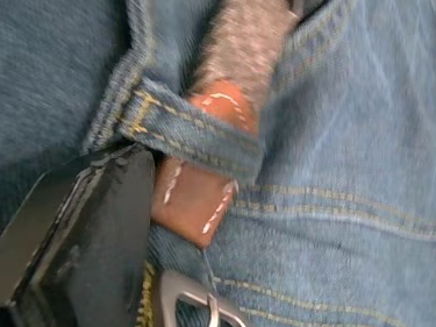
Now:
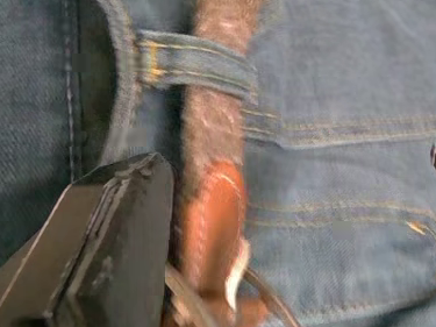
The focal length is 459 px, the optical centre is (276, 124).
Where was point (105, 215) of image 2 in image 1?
on the gripper
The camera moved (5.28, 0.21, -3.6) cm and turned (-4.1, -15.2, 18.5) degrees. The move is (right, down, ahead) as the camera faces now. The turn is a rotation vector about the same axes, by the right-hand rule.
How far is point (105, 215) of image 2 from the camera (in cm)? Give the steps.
In image 1: it moves with the camera, so can't triangulate
Estimated depth: about 6.8 cm
